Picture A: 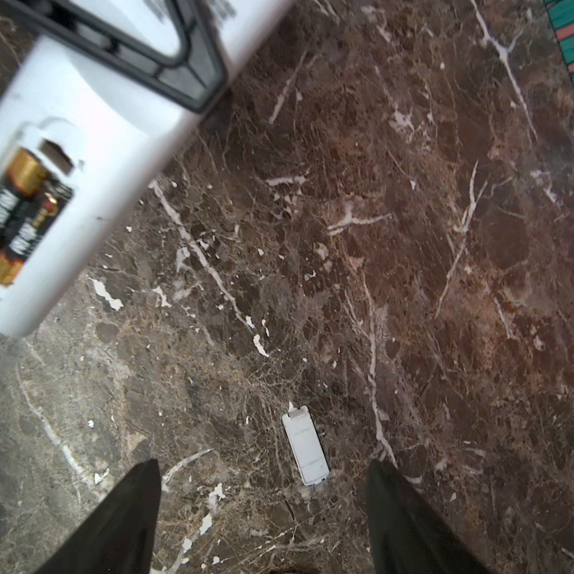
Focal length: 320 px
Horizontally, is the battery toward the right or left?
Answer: Left
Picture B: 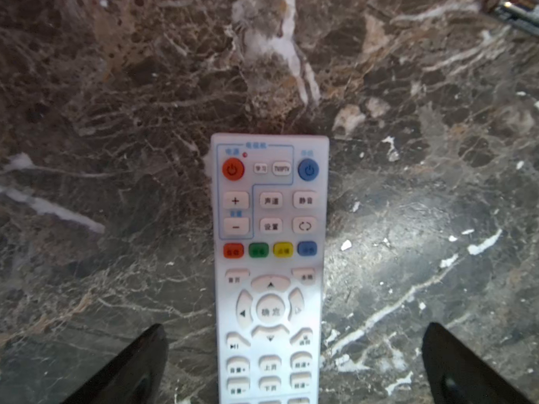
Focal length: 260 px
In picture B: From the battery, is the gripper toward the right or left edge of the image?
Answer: Left
